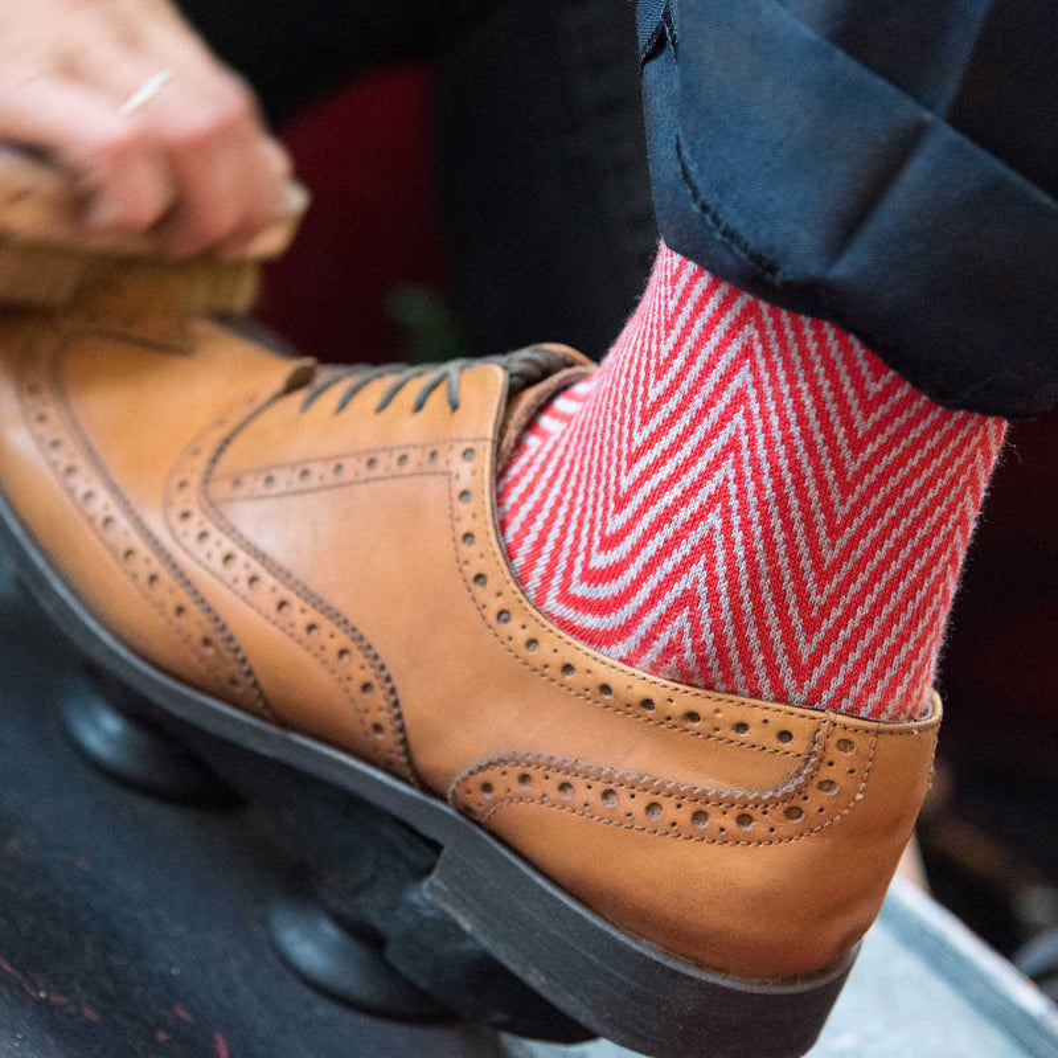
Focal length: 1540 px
| the red and grey chevron sock/the rubber stud at column 345, row 963 farther from lens | rubber stud |
| the shoe tongue z-depth (centimeters) | 37 |
| spatial distance pixel column 694, row 784 to the rubber stud at column 345, row 963 (centimeters) | 12 |
| farther target (pixel column 343, row 861, pixel column 714, row 225) | pixel column 343, row 861 |
| closer to camera (pixel column 705, row 113 vs the dark grey shoelace) | pixel column 705, row 113 |
| pixel column 694, row 784 z-depth (centimeters) | 33 |
